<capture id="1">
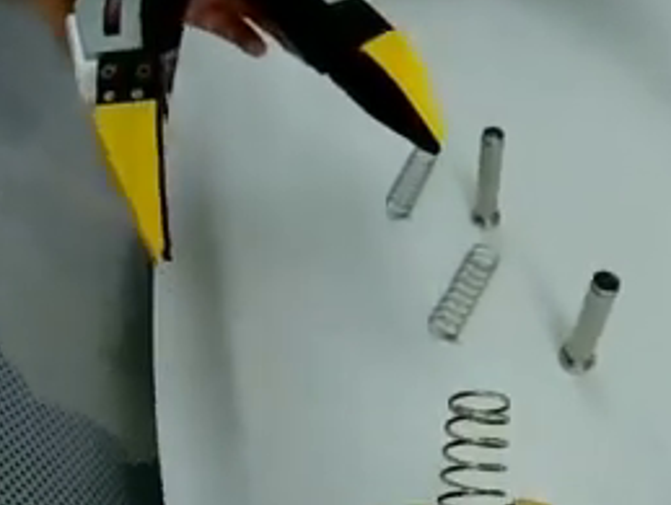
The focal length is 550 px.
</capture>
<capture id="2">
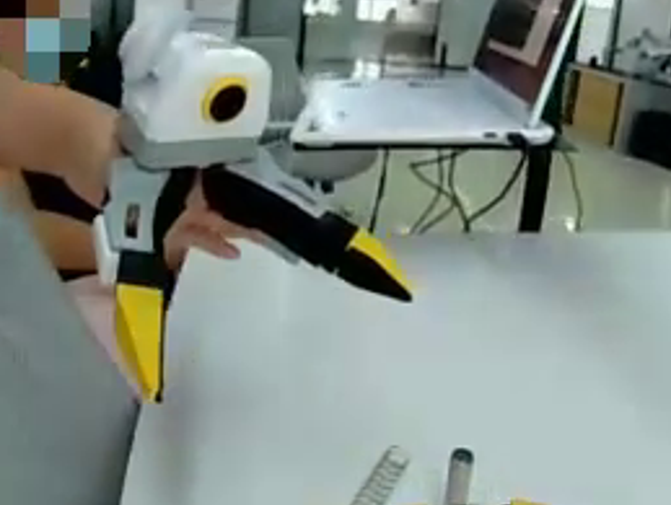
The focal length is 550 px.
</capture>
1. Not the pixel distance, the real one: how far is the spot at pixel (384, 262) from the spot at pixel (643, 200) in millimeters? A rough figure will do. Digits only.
3628
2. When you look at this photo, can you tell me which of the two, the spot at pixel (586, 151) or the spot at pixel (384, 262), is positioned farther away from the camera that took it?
spot at pixel (586, 151)
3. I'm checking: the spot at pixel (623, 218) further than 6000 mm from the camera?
No
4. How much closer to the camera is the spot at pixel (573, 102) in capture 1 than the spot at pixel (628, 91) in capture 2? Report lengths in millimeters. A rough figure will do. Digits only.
3827
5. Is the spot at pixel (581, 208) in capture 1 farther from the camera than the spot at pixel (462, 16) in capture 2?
No
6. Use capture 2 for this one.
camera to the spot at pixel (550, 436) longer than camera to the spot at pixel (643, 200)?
No
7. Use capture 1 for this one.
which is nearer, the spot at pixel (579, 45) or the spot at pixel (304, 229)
spot at pixel (304, 229)
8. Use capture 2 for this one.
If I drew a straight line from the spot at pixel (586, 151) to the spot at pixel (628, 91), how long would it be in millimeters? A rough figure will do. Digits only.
689
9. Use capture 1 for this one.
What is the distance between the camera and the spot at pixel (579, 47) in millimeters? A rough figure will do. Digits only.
419
